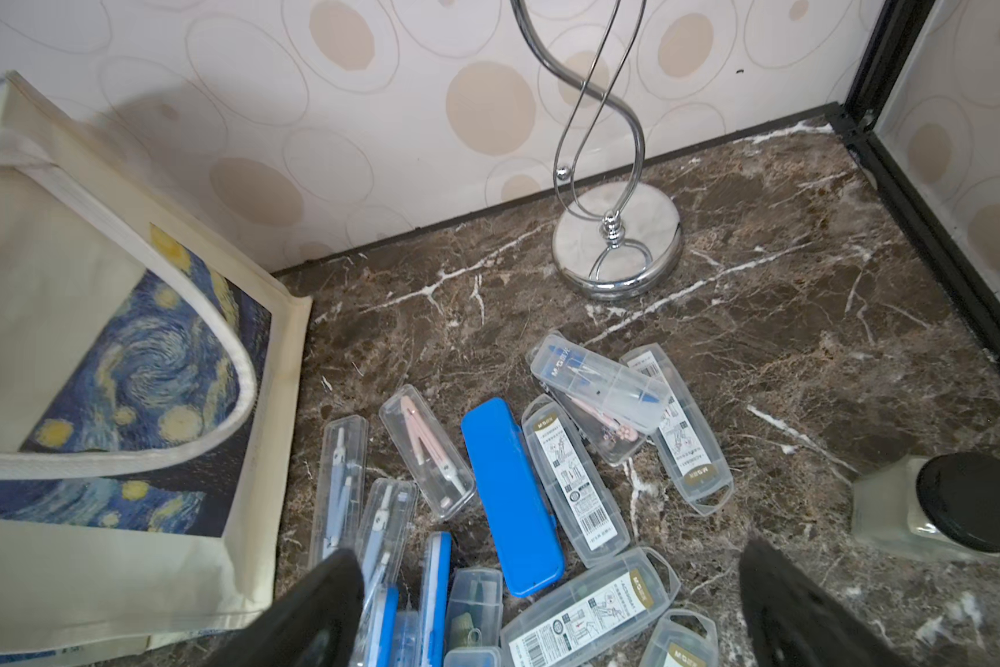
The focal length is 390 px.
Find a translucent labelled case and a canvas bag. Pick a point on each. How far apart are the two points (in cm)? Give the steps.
Translucent labelled case: at (436, 465), depth ≈ 37.5 cm
Canvas bag: at (132, 559), depth ≈ 27.9 cm
Difference across the image ≈ 19.5 cm
Depth difference = 37.5 - 27.9 = 9.6 cm
Total distance = √(difference across the image² + depth difference²) = √(19.5² + 9.6²) = 21.7 cm
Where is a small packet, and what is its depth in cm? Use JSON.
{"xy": [340, 482], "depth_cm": 39.5}
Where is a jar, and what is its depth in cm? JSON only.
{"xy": [956, 506], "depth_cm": 18.8}
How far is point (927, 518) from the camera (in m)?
0.199
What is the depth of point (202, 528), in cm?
32.2
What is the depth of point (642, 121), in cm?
48.0
